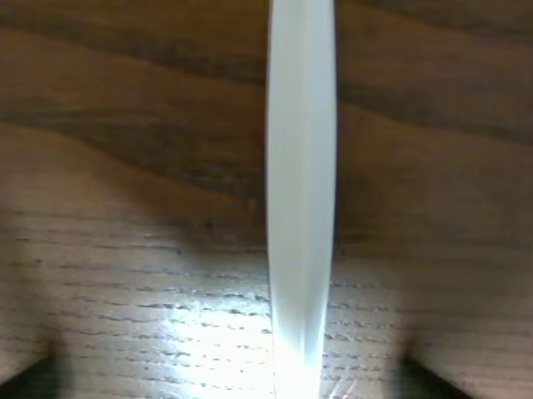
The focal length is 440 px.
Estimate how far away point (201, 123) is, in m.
0.073
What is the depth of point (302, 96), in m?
0.070
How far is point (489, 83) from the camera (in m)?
0.070
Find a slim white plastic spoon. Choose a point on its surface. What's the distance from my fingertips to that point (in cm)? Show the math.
Where the fingertips would meet: pixel (217, 382), depth ≈ 9.5 cm
Slim white plastic spoon: pixel (301, 86), depth ≈ 7.0 cm
Forward = object depth − fingertip depth = 7.0 − 9.5 = -2.5 cm
Right of the fingertips ≈ 1.4 cm
Down from the fingertips ≈ -5.7 cm
Distance = √(forward² + right² + down²) = √((-2.5)² + 1.4² + (-5.7)²) = 6.4 cm
